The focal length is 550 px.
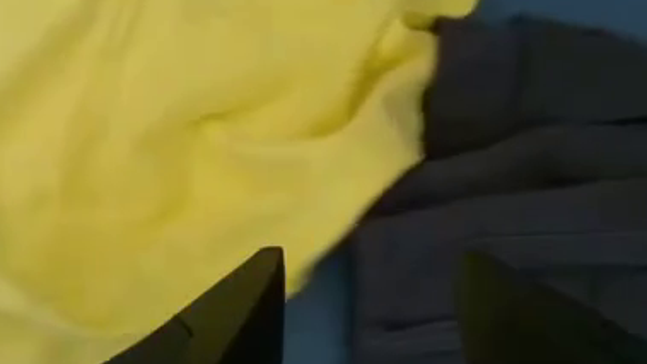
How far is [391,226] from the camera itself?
21.7cm

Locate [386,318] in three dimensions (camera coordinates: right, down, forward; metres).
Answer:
(0.025, 0.054, 0.217)

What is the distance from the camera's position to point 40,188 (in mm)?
221

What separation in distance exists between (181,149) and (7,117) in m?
0.070

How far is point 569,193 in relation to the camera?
21.1 cm

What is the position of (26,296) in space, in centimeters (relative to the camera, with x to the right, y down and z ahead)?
(-11.3, 4.3, 21.0)

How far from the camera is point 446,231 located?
0.213 meters

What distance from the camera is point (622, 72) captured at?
226 mm

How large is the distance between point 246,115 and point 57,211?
0.278 ft

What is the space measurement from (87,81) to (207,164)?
5.8cm

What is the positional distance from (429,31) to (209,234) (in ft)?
0.424

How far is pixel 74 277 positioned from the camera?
0.221 metres

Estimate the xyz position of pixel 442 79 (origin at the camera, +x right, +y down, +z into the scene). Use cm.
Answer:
(5.0, -4.3, 23.2)

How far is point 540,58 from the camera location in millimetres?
229

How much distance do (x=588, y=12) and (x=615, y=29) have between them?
0.015 meters

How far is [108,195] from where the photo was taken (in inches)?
8.87

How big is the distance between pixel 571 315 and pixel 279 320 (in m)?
0.046

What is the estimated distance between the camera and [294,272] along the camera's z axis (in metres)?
0.223
